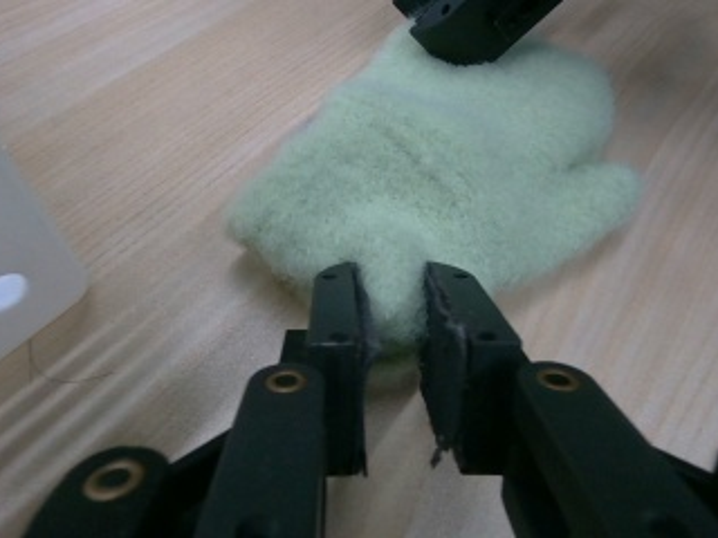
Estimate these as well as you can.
pixel x=283, y=288 observed depth (centimetres): 11.8
camera depth of pixel x=447, y=115 (centimetres): 10.9
pixel x=447, y=115 / pixel x=173, y=375 distance (centimetres): 8.4
